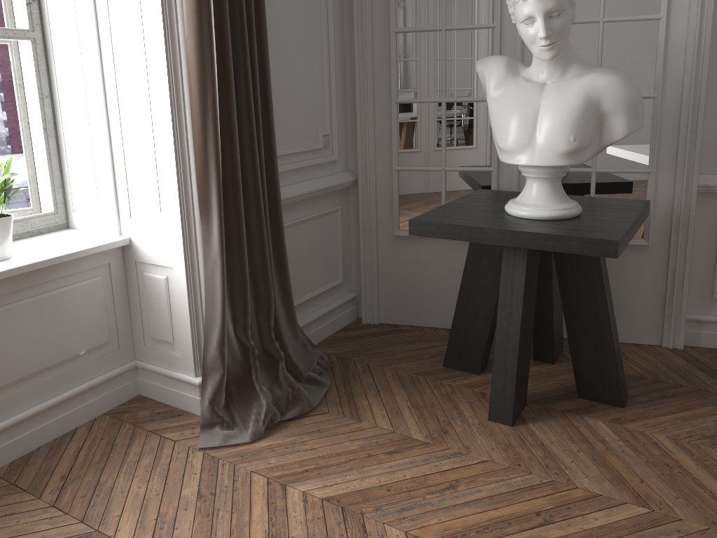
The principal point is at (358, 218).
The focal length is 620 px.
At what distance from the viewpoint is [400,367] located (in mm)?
2807

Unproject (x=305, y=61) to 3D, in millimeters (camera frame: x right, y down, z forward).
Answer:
(-244, -727, 2860)

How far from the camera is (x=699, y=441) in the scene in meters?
2.17

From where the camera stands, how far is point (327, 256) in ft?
10.3

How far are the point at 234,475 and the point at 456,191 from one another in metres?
1.67

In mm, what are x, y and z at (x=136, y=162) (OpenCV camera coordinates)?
(-848, -213, 2361)

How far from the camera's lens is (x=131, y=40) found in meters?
2.24

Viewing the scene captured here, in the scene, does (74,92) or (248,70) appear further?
(74,92)

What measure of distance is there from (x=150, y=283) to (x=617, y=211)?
186 centimetres

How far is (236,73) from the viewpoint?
2.31 meters

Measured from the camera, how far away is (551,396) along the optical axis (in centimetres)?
251

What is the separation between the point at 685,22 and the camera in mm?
2638

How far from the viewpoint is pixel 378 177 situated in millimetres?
3157

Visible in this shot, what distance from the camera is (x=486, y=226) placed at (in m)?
2.21

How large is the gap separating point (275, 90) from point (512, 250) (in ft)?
4.01

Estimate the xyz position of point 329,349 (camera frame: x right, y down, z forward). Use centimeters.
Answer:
(-14, 64, 301)

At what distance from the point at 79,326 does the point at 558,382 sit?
76.9 inches

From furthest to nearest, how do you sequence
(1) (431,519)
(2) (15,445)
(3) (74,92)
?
(3) (74,92), (2) (15,445), (1) (431,519)

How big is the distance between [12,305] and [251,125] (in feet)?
3.41

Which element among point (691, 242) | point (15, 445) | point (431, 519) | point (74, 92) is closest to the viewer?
point (431, 519)

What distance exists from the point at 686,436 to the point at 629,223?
787 millimetres

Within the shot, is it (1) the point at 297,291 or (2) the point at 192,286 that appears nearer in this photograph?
(2) the point at 192,286
